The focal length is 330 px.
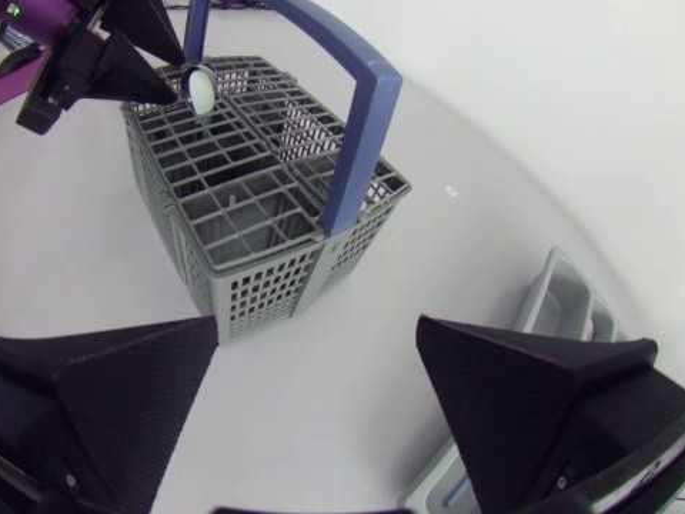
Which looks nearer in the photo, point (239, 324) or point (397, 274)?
point (239, 324)

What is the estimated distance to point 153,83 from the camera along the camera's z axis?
15.3 cm

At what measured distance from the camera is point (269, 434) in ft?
0.682

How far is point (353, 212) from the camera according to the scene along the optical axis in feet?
0.526

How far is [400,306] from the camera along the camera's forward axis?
1.007 feet

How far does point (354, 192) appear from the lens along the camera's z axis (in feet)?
0.479

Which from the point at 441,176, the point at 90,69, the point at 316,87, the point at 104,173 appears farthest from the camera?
the point at 316,87

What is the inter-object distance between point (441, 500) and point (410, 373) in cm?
12.3

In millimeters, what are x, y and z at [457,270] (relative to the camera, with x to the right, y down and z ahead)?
(132, 16, 358)

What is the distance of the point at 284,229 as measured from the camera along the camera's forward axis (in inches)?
6.59

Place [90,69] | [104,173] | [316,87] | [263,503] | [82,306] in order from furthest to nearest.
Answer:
[316,87] → [104,173] → [82,306] → [263,503] → [90,69]

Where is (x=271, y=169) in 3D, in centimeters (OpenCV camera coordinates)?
(-4.1, -5.1, 18.2)

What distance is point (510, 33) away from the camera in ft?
1.512

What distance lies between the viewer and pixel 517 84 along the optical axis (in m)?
0.513

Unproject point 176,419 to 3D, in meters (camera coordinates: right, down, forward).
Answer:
(-0.044, 0.045, 0.071)

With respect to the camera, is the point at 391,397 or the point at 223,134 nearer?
the point at 223,134

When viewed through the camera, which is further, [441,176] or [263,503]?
[441,176]

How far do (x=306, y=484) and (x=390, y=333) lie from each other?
151mm

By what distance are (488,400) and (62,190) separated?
0.398 meters

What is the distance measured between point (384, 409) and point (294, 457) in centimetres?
8.3

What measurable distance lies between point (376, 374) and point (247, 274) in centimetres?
15.9

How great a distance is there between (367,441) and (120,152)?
39.6 cm

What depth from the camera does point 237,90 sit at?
23.1 centimetres
